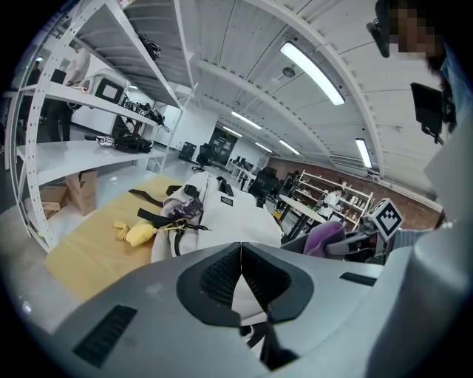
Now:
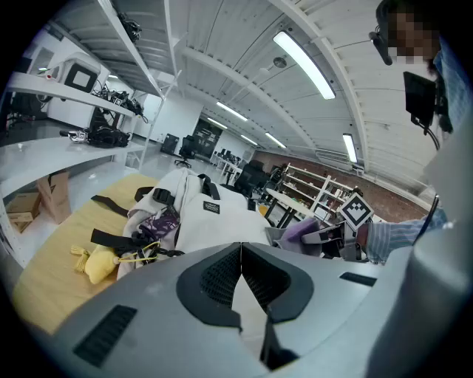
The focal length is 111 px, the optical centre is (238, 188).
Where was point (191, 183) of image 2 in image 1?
[211, 183]
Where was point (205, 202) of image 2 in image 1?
[222, 197]
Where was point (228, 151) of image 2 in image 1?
[243, 159]
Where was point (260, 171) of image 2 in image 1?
[274, 178]
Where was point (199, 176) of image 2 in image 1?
[217, 178]
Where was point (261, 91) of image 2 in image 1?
[273, 100]
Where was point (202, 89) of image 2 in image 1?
[218, 100]
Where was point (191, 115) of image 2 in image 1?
[208, 124]
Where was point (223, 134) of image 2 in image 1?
[238, 142]
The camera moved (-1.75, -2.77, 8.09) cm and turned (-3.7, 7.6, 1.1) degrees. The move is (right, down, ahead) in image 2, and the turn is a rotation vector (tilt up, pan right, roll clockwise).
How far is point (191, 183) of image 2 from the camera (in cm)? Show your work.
In image 1: (211, 183)
Lens distortion: small
Without the rotation = (211, 183) rotated by (3.7, -7.6, -1.1) degrees = (194, 176)
Disparity in y = 176 − 183 = -7 px, too small to triangulate
Estimated depth ≈ 30.7 cm
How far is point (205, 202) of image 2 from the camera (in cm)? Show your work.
In image 1: (222, 197)
Lens distortion: small
Without the rotation = (222, 197) rotated by (3.7, -7.6, -1.1) degrees = (207, 190)
Disparity in y = 190 − 202 = -12 px
Pixels from centre = 190 − 188 = 2 px
Depth = (focal length × move down − pixels from centre × move ahead) ÷ disparity = (111 × (-2.77) − 2 × 8.09) ÷ (-12) = (-307.47 − 16.18) ÷ (-12) = -323.65 ÷ (-12) = 27.0 cm
